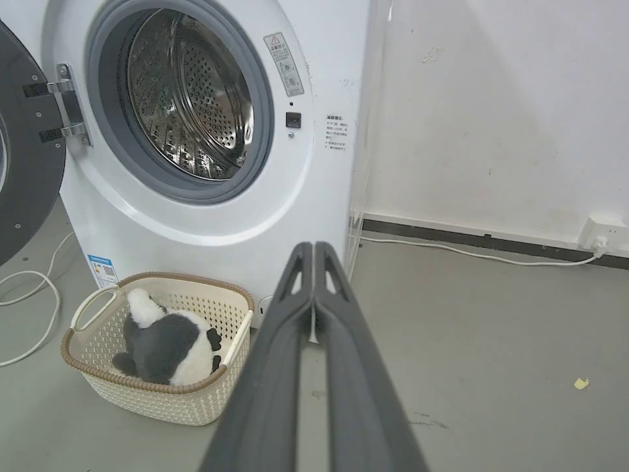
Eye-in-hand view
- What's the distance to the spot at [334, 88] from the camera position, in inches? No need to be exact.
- 16 in
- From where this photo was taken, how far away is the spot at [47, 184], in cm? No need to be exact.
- 54 cm
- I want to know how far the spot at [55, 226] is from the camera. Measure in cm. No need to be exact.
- 109 cm
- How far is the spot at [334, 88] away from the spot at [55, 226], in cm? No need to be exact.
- 117 cm
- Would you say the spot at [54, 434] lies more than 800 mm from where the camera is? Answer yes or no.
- no
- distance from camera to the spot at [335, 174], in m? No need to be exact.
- 0.47 m
